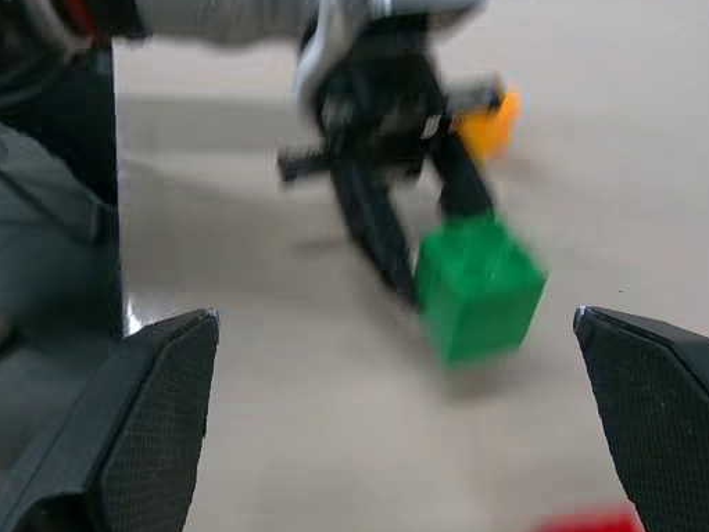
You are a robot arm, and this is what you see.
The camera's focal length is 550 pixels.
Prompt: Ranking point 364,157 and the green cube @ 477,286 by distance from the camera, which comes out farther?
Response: point 364,157

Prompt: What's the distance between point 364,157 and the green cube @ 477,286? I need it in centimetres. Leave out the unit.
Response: 8.1

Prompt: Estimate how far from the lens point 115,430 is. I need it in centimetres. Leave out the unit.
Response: 6.1

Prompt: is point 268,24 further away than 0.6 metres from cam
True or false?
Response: False.

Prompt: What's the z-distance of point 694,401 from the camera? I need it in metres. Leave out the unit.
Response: 0.070

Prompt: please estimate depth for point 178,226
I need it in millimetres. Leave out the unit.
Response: 292

